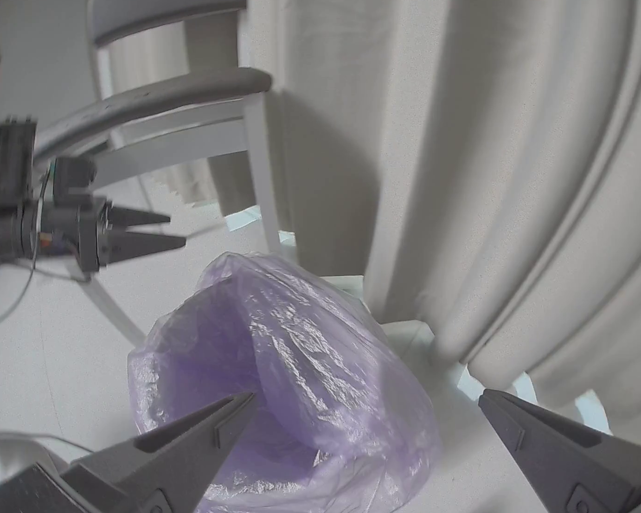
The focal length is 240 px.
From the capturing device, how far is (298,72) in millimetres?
302

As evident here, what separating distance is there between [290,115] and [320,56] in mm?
97

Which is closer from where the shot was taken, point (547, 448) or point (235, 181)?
point (547, 448)

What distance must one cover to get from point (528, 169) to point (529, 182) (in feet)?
0.046

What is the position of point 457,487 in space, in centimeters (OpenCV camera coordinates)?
(20.2, 37.1, 23.7)

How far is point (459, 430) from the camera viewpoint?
30.9 centimetres

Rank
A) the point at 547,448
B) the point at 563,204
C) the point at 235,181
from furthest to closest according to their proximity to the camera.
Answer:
1. the point at 235,181
2. the point at 563,204
3. the point at 547,448

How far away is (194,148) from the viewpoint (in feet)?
0.878

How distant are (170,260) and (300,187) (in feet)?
1.653

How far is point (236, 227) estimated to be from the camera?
2.616 feet

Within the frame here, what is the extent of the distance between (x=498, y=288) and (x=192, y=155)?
0.410 m

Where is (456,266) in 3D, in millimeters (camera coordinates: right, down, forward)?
(200, 12, 317)

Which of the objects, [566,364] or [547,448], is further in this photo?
[566,364]

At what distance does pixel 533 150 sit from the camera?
16.0cm

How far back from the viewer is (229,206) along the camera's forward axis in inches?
29.82

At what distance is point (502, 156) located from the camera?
0.686ft

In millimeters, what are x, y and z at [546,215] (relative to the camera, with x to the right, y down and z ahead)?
(213, -44, 165)

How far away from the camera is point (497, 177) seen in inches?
8.74

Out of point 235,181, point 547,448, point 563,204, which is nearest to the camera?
point 547,448

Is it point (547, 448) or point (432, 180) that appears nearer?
point (547, 448)

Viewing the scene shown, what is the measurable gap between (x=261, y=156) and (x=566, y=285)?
1.331 feet

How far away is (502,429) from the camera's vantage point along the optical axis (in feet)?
0.193

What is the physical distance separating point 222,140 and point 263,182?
7.8 centimetres
